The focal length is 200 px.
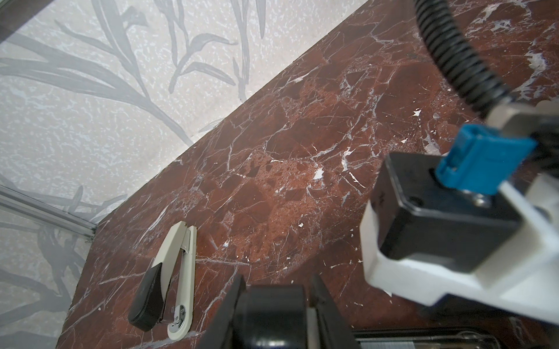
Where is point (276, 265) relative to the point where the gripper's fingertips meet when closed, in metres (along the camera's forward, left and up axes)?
(0.152, 0.001, -0.057)

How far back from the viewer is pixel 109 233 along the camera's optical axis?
19.79 inches

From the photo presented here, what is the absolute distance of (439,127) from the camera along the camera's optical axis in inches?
9.77

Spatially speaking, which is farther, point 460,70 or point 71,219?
point 71,219

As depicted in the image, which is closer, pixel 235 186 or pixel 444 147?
pixel 444 147

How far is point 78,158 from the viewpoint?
0.507 meters

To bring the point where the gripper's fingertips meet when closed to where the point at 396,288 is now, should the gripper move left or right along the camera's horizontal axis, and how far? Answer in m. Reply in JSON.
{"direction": "right", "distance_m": 0.046}

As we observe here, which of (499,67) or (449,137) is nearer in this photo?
(449,137)

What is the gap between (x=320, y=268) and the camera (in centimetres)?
22.0

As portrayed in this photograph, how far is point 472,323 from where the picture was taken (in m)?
0.148

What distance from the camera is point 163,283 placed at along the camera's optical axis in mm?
253

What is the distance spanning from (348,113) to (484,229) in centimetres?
30.3

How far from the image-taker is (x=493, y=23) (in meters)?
0.302

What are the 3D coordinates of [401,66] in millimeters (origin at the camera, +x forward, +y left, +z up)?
(344, -216, 176)

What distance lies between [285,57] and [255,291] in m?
0.621

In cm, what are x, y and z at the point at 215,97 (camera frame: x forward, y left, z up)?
(56.2, 18.2, 20.5)

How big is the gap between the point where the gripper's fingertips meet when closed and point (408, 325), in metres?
0.145

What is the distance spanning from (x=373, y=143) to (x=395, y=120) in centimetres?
4.7

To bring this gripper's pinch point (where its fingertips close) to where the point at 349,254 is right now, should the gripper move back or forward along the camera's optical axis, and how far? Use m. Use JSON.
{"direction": "forward", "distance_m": 0.120}

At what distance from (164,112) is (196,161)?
6.53 inches

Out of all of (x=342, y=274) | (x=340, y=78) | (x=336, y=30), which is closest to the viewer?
(x=342, y=274)

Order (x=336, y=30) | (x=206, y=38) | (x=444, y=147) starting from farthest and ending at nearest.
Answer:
(x=336, y=30) > (x=206, y=38) > (x=444, y=147)

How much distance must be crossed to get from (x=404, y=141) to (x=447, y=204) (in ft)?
0.735

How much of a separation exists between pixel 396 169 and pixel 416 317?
153 mm

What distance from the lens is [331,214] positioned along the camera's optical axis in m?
0.250

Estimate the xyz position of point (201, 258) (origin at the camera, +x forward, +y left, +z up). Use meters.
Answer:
(0.311, 0.122, -0.126)

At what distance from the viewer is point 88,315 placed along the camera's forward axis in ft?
1.189
